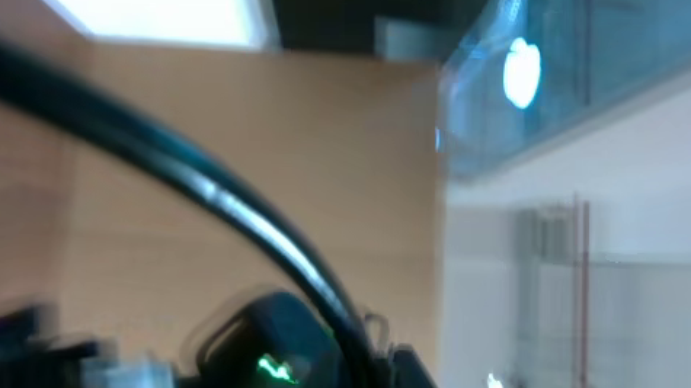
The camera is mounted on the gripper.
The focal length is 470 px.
Prompt: Camera-to-point at column 499, row 326 range? Round it.
Response: 3.17 meters

Prompt: How far is the point at column 432, row 294 from me, looking through this camera? Round it.
Response: 0.96 meters

Prompt: Camera distance of the point at column 634, row 314? Round it.
Response: 1.88 meters

Prompt: What's the camera's distance to the point at column 306, row 223? Round it.
Response: 0.98 meters

Prompt: From this vantage point, how far off is the point at column 415, row 54? Round it.
Response: 1.06 meters

Prompt: Compute the norm of the vector from the point at column 634, row 314 to the point at column 432, row 294. Round it.
Response: 1.41 meters

